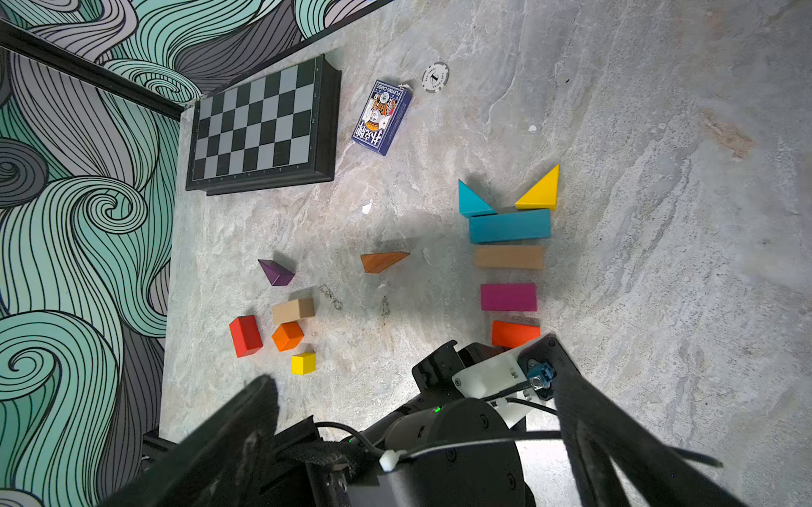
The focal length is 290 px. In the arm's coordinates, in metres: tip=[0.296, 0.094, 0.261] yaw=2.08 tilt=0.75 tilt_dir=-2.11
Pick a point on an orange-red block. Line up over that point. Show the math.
Orange-red block: at (511, 335)
Going straight down, the gripper lands at: (509, 336)
Offset right in the image ≈ 0.003 m
Offset up in the image ≈ 0.002 m
Image right, in the arm's axes = (cos(yaw), sin(yaw)) = (cos(2.08), sin(2.08)) = (-0.487, 0.873)
Image up, in the arm's axes = (-sin(yaw), cos(yaw)) = (-0.873, -0.487)
Move = offset right * image right + offset up * image up = 0.003 * (-0.487, 0.873) + 0.002 * (-0.873, -0.487) = (-0.003, 0.002) m
New position = tip + move = (0.296, 0.094) + (-0.003, 0.002) = (0.293, 0.096) m
Distance to move = sqrt((-0.003)^2 + 0.002^2) = 0.004 m
Lined up before moving (within 0.02 m)? 0.004 < 0.02, so yes
